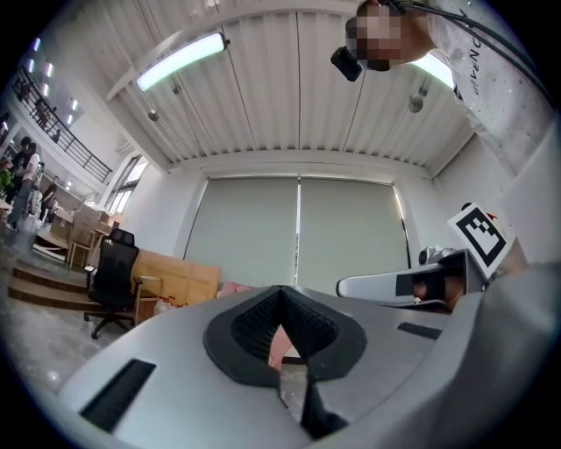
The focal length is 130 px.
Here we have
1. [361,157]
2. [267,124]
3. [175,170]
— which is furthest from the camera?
[175,170]

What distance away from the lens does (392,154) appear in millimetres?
1668

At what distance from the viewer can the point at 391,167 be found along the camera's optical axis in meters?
1.705

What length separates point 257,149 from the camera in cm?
202.2

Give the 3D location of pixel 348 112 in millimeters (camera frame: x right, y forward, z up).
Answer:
(884, 1262, 1378)

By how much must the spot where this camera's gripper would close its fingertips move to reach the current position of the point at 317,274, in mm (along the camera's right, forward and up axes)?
(464, 1369, -565)

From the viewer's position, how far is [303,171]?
6.571 feet

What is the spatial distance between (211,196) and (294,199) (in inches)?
55.08

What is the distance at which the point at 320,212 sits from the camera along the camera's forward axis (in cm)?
179.4

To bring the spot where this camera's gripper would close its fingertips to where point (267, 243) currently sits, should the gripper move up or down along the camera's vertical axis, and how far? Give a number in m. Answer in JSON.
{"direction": "down", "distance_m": 0.221}

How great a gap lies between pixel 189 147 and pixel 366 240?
3.243 metres

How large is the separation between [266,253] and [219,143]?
1.916 meters

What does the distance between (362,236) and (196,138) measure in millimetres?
2953

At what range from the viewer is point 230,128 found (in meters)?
1.655

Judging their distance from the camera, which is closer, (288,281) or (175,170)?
(288,281)

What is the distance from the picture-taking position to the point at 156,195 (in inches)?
80.18

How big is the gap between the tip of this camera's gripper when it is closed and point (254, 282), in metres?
1.587

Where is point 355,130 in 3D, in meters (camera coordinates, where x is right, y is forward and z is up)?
(1.076, 1.467, 1.282)

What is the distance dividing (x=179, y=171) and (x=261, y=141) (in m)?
1.795

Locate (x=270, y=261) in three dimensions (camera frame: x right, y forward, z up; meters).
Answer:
(-0.095, 1.596, -0.491)

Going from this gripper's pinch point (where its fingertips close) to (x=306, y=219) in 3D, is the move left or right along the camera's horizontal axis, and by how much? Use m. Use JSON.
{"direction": "right", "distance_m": 0.377}

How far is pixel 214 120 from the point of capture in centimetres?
151.4

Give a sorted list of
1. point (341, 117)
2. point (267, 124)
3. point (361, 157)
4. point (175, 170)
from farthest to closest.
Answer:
point (175, 170) → point (361, 157) → point (267, 124) → point (341, 117)

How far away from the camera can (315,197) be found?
6.225ft

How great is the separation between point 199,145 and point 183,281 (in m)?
2.174

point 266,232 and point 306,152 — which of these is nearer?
point 266,232

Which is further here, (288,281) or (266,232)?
(266,232)
